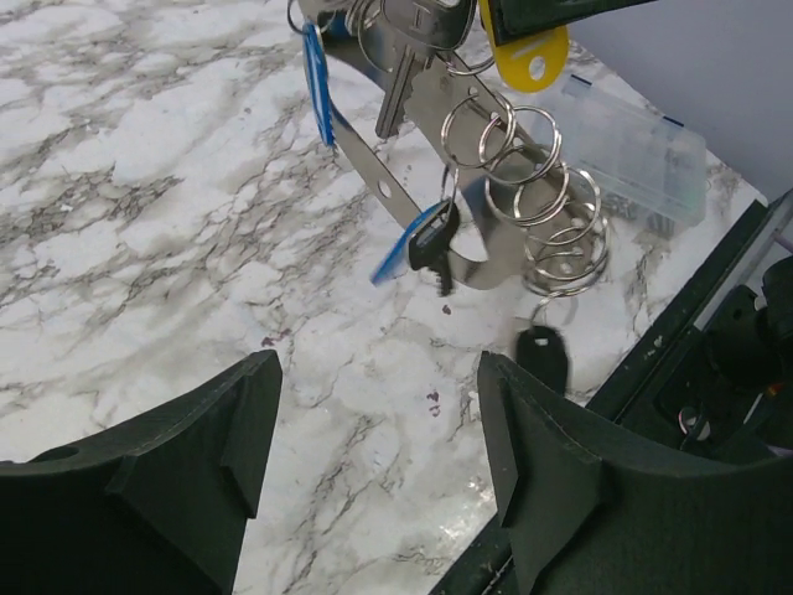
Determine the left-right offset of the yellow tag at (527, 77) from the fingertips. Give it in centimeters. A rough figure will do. 4 centimeters to the right
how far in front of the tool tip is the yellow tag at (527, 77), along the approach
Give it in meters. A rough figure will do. 0.05 meters
